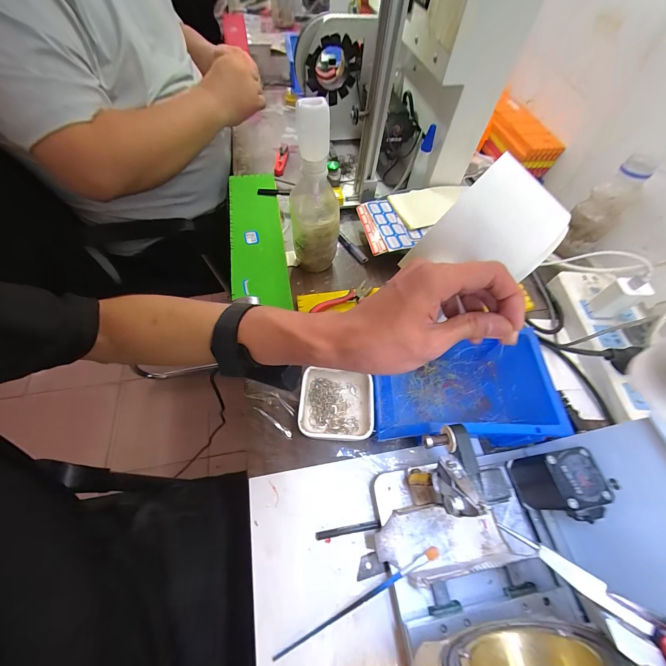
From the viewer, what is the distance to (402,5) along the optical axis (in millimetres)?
299

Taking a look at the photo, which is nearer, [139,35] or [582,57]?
[139,35]

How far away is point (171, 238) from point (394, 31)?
483 mm

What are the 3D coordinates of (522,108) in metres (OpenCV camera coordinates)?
(0.379, -0.449, 0.592)

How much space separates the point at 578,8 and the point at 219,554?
93.0 cm

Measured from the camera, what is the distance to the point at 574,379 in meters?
0.393

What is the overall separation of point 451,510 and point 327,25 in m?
0.655

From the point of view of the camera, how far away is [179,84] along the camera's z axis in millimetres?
548

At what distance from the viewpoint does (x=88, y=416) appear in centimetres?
101.7

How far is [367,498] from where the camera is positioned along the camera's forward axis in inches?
12.25

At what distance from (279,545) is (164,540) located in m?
0.181

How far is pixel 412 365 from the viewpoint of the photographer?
19.7 centimetres

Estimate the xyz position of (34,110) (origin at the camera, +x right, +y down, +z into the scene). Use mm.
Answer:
(-351, -262, 348)

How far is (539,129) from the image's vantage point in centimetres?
55.9

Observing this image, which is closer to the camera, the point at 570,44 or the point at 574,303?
the point at 574,303

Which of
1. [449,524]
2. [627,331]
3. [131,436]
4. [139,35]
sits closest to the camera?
[449,524]

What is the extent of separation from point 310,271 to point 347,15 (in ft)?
1.350

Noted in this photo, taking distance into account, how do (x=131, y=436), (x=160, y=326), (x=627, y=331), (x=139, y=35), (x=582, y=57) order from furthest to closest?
(x=131, y=436) > (x=582, y=57) > (x=139, y=35) > (x=627, y=331) > (x=160, y=326)

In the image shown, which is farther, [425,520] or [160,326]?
[425,520]

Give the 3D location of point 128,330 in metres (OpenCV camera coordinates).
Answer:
(-0.186, -0.002, 0.269)

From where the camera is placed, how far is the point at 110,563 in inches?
12.94

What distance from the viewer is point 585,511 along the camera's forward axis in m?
0.222

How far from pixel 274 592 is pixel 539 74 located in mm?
884
